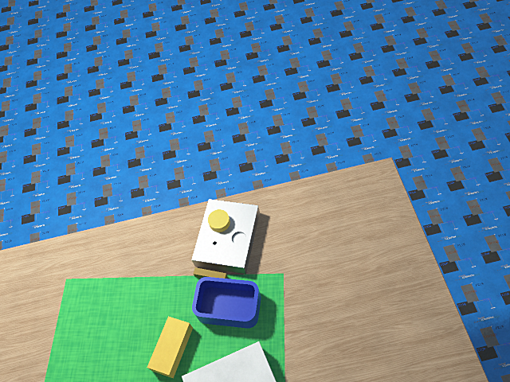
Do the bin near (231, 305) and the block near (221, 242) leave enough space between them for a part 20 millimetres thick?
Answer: yes
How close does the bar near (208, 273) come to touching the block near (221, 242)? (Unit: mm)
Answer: 10
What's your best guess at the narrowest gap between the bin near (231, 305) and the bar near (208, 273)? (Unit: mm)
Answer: 8
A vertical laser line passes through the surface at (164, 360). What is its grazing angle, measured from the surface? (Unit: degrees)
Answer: 90
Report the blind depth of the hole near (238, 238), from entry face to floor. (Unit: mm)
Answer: 6
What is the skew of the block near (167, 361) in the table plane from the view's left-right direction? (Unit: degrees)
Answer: 71
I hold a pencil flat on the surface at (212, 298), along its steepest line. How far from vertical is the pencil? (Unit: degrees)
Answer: 90
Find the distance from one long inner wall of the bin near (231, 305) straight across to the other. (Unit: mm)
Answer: 67
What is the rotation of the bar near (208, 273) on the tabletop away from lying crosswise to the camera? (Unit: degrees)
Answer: 13
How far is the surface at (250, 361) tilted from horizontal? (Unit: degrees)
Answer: 0
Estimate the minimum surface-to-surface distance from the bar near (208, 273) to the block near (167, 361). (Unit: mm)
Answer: 103
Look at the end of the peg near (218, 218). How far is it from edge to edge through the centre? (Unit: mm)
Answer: 46
